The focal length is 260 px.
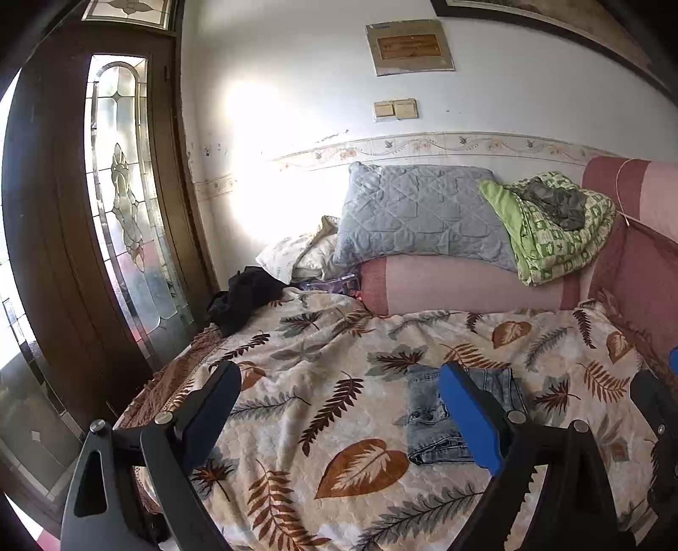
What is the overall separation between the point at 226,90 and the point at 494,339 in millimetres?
1569

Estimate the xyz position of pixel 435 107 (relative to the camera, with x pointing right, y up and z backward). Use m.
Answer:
(0.382, 0.721, -0.775)

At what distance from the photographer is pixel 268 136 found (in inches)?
40.04

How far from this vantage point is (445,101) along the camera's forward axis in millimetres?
750

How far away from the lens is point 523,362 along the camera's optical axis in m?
0.49

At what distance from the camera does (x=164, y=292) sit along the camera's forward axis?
3.362ft

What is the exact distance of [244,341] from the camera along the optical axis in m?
0.76

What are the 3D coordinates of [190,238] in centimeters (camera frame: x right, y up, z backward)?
(-76.3, 27.2, -116.8)

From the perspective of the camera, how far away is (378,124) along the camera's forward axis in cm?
87.5

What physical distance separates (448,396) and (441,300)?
72.7cm

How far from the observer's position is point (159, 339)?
98.7cm

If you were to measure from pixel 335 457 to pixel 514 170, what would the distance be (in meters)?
1.11

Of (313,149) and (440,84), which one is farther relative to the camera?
(313,149)

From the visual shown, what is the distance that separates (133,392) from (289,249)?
923 mm

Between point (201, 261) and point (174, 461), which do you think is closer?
point (174, 461)

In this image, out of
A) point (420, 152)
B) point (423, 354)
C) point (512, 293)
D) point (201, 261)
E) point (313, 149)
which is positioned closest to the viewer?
point (423, 354)

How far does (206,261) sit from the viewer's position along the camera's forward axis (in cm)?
126.3

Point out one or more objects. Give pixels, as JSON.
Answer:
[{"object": "glass door", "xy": [122, 203]}]
